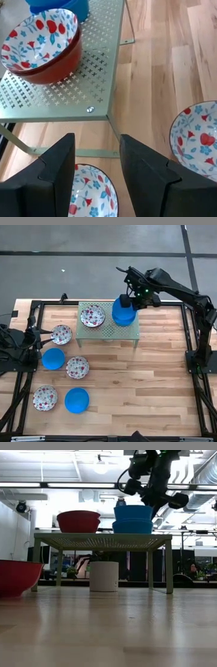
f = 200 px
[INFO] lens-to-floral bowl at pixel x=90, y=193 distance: 30 cm
